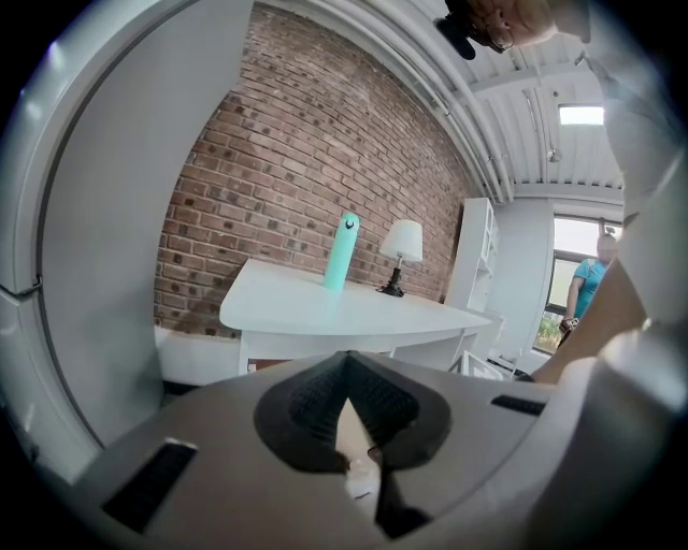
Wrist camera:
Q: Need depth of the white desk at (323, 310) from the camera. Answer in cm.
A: Around 24.3 cm
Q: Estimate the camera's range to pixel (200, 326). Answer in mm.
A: Around 547 mm
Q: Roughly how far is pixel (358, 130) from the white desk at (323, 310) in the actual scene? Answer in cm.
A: Around 103.4 cm
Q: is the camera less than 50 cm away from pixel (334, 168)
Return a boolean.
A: False
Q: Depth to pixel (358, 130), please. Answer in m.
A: Around 0.748 m
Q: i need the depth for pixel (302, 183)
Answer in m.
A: Around 0.673 m
